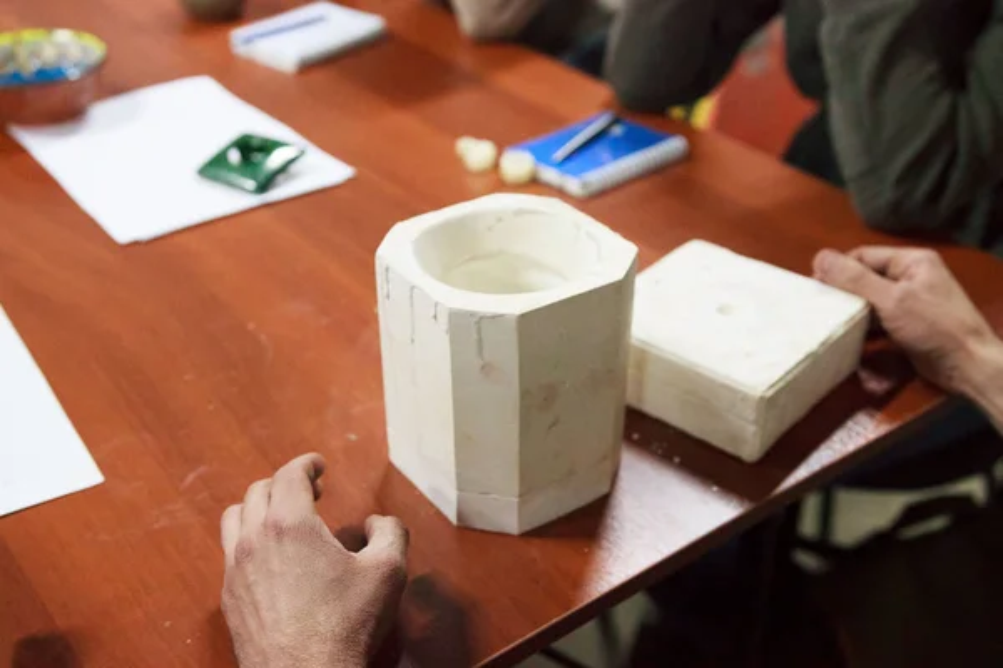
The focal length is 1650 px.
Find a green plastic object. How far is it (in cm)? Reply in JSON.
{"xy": [251, 162], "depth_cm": 163.3}
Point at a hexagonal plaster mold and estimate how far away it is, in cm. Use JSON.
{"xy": [507, 358], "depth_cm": 114.9}
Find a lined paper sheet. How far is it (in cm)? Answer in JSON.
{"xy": [166, 157], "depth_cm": 167.1}
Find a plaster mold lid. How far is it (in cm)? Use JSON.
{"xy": [738, 346], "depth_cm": 129.3}
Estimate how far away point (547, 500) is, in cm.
123.0
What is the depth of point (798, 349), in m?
1.29
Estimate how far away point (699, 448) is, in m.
1.30
